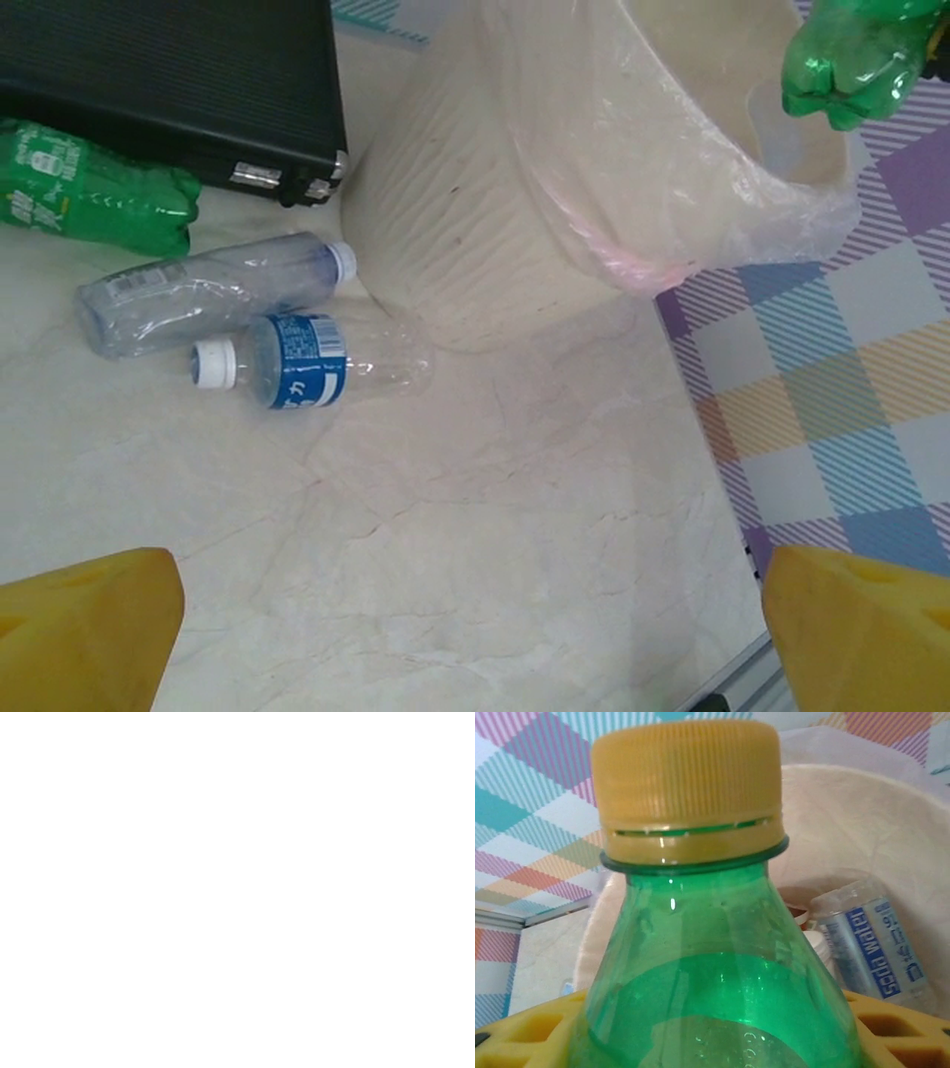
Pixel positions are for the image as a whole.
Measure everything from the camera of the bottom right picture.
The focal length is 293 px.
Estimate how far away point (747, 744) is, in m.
0.06
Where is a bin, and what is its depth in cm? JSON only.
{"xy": [875, 823], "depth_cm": 18.1}
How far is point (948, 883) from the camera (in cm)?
17.2
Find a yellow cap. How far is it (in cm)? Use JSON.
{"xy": [687, 783], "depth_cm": 5.9}
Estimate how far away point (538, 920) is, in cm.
83.0
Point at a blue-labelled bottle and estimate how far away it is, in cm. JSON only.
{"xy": [868, 939], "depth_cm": 24.1}
